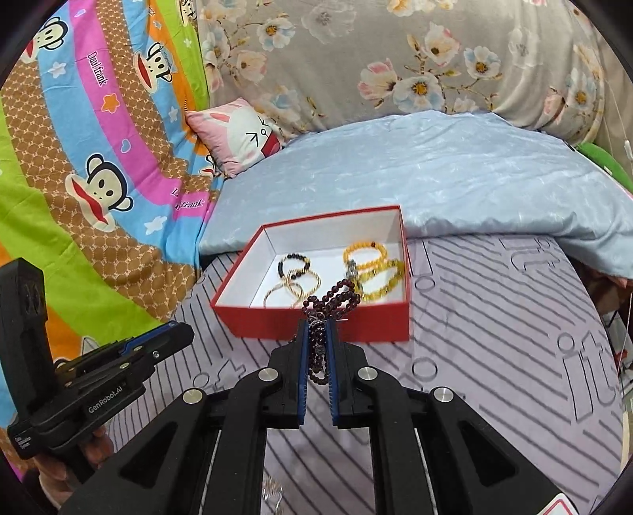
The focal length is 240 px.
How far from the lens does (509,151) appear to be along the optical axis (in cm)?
48.8

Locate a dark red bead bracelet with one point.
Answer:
(329, 300)

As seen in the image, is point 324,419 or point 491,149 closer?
point 324,419

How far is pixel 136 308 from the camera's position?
0.390 m

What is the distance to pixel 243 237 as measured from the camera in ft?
1.492

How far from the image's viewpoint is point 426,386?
196mm

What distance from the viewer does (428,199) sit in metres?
0.373

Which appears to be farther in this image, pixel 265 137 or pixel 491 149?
pixel 265 137

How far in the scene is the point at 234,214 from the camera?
21.89 inches

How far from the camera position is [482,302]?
9.43 inches

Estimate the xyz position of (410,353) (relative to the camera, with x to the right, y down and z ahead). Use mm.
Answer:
(95, 88, 228)

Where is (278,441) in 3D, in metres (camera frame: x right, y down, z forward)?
(-0.039, 0.171, 0.193)

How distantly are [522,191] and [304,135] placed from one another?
3.145 ft

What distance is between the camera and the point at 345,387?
0.069 m

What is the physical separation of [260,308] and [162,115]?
2.537ft

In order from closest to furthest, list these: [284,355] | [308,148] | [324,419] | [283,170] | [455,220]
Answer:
[284,355] → [324,419] → [455,220] → [283,170] → [308,148]

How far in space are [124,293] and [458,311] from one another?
57.4cm

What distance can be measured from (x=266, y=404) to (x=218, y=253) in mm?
481
